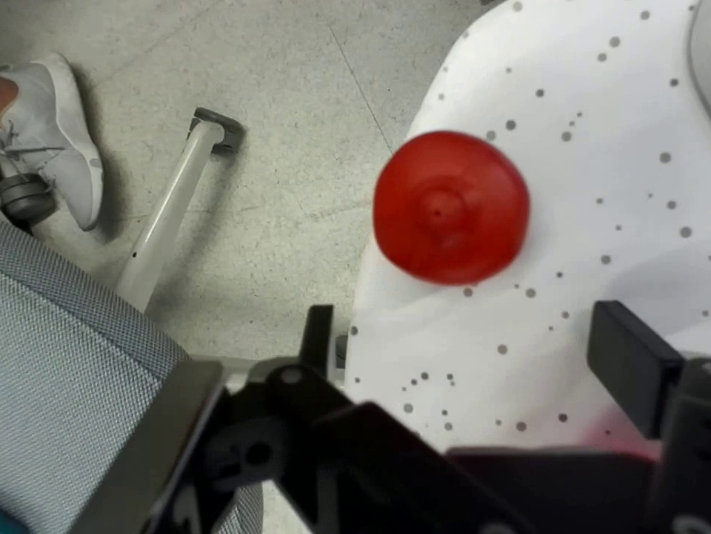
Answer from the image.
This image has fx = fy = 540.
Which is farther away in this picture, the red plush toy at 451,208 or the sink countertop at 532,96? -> The sink countertop.
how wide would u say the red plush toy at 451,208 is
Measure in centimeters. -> 4.2 centimeters.
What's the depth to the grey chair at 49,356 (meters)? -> 0.307 meters.
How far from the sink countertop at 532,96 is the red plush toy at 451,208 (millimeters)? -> 50 millimeters.
